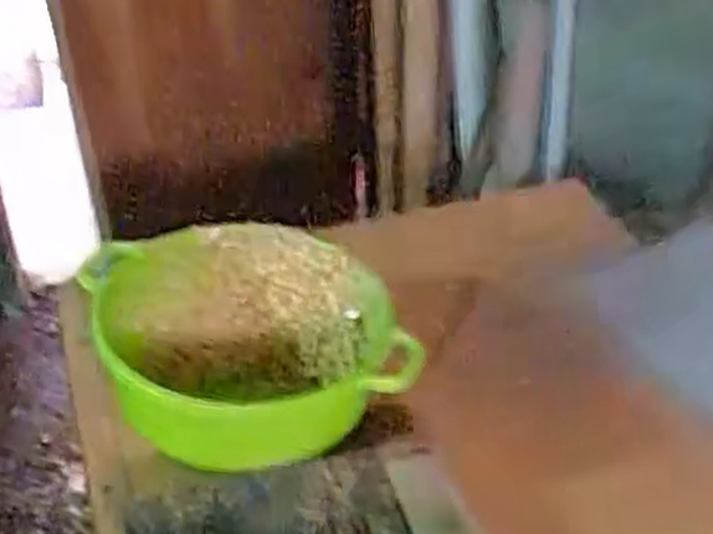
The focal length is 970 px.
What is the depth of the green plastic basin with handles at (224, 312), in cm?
71.1
